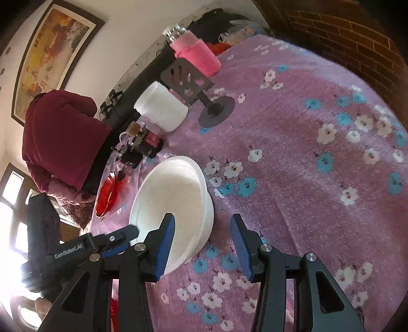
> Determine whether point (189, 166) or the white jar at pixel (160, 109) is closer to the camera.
Of the white jar at pixel (160, 109) and point (189, 166), the one nearer the lens is point (189, 166).
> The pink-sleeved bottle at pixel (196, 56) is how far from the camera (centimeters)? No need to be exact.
Seen from the camera, the pink-sleeved bottle at pixel (196, 56) lies at a depth of 31 cm.
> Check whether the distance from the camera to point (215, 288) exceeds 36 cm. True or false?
false
